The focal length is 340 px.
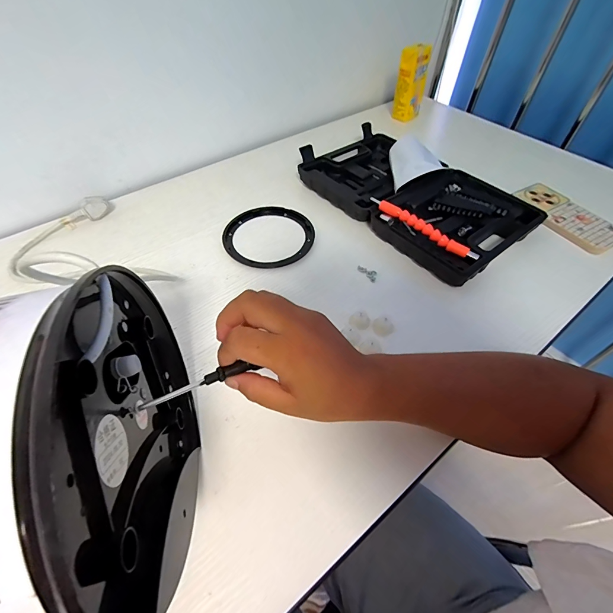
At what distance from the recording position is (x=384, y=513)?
0.28 metres

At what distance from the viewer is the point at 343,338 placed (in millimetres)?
266

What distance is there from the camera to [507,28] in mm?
762

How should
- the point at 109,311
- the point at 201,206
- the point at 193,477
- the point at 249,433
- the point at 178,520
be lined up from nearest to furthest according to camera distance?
1. the point at 109,311
2. the point at 178,520
3. the point at 193,477
4. the point at 249,433
5. the point at 201,206

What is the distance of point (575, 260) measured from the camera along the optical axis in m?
0.50

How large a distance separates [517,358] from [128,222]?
1.813ft

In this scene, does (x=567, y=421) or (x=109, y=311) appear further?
(x=567, y=421)

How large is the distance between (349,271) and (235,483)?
11.46 inches

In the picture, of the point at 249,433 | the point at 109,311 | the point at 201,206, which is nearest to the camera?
the point at 109,311

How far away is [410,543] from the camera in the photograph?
412 mm

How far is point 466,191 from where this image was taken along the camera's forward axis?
546 mm

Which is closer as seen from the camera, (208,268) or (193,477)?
(193,477)

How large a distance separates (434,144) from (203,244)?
888 mm

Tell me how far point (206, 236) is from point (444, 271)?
343 millimetres

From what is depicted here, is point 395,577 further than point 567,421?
Yes

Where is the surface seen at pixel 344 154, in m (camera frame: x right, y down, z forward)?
(0.076, -0.309, 0.682)

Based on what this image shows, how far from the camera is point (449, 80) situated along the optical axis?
1003 millimetres

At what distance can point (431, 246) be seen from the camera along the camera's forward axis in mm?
462

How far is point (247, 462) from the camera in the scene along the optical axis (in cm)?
30.3

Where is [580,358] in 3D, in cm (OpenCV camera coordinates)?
(89.6, 17.0, 109.8)

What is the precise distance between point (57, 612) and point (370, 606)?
1.373 ft

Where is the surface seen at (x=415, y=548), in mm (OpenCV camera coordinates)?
(133, 294, 408)

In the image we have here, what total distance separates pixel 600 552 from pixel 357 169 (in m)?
0.55
